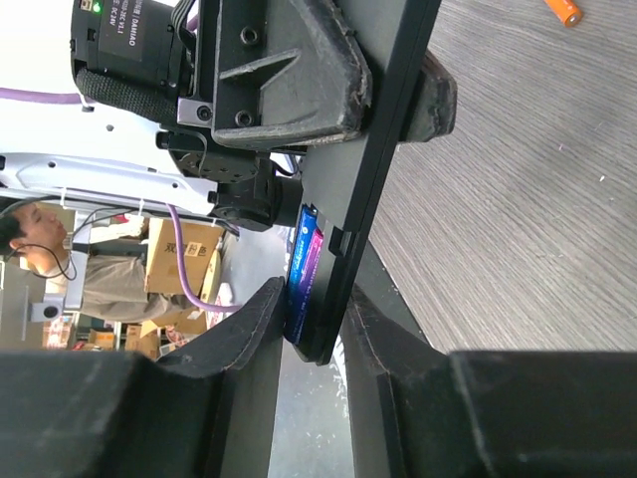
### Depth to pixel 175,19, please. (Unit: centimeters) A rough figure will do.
20 centimeters

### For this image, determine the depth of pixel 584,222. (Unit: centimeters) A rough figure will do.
23 centimeters

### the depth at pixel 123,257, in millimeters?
1412 millimeters

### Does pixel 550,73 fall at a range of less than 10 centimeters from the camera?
nope

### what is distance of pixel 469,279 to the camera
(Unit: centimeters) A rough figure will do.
30 centimeters

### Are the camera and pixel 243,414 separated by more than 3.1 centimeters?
yep

